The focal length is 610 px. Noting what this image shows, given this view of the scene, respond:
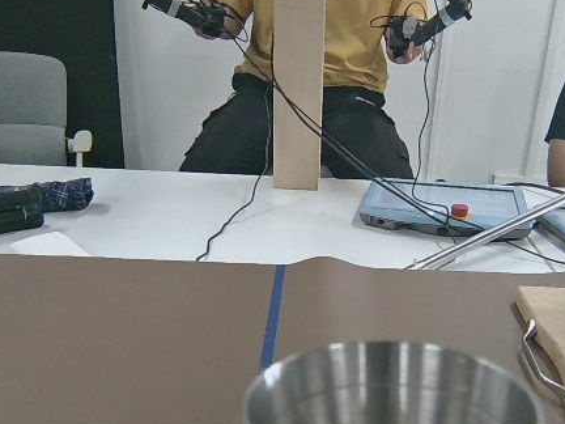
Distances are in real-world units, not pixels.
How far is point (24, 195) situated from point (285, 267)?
0.56 m

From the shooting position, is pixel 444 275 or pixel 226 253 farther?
pixel 226 253

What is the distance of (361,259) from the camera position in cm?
92.4

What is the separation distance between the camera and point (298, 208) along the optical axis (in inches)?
45.02

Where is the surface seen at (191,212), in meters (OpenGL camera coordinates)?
(-0.162, -0.002, -1.110)

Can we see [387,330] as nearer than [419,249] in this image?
Yes

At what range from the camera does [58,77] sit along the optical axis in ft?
7.38

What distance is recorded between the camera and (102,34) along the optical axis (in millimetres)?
2270

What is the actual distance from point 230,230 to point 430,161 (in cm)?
170.7

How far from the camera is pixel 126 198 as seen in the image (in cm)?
118.0

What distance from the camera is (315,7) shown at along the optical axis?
3.757 feet

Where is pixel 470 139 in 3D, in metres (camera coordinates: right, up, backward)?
(0.786, 0.305, -2.525)

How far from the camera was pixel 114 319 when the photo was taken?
1.788 feet

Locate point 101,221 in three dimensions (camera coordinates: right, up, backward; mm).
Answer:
(-305, -18, -1058)

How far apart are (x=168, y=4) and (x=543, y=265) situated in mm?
894

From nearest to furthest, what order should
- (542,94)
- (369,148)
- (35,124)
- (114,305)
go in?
(114,305), (369,148), (35,124), (542,94)

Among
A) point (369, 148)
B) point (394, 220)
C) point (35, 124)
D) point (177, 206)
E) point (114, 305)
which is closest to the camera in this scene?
point (114, 305)

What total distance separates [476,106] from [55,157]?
5.361ft

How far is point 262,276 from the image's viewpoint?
0.63 metres

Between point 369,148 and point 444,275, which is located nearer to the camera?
point 444,275

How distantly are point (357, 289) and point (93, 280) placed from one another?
0.26 m

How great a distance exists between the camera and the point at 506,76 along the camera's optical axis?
242.7cm

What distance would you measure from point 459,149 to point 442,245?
1664 mm
